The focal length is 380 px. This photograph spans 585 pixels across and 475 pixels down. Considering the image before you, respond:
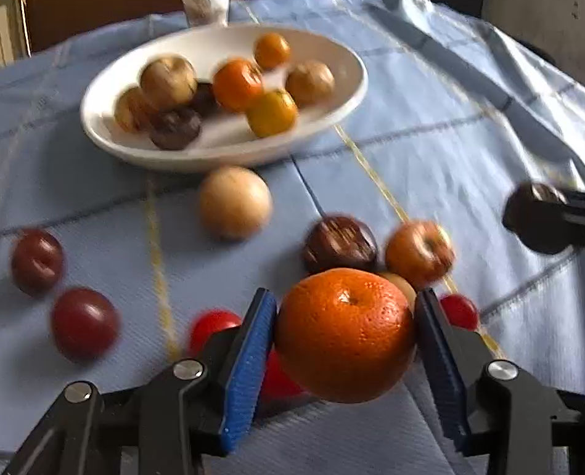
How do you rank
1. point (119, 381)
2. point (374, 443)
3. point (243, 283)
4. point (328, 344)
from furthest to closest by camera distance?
point (243, 283) → point (119, 381) → point (374, 443) → point (328, 344)

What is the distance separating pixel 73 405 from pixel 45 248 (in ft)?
0.525

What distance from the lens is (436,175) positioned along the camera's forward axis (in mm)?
267

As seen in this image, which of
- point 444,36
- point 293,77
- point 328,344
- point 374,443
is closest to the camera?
point 328,344

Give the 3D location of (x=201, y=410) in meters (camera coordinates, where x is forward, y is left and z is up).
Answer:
(0.074, 0.020, -0.037)

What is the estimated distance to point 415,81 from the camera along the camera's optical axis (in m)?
0.367

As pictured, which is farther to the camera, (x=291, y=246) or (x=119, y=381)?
(x=291, y=246)

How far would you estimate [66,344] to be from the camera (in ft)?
0.519

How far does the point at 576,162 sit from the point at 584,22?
1342 millimetres

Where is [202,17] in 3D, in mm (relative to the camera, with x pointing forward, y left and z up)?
(427, 127, 282)

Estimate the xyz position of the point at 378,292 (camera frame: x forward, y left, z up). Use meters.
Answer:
(0.115, -0.026, -0.017)

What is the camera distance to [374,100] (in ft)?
1.106

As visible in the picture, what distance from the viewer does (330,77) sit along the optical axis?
11.91 inches

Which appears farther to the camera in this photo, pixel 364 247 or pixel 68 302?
pixel 364 247

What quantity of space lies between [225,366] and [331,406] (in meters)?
0.098

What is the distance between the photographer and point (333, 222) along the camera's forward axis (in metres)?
0.210

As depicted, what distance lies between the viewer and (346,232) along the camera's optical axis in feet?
0.673

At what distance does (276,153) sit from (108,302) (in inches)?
5.60

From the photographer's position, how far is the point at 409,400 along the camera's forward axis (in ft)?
0.537

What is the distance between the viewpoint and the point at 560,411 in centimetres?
6.1

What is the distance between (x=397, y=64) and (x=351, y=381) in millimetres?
389

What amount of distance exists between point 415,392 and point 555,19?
5.428 ft
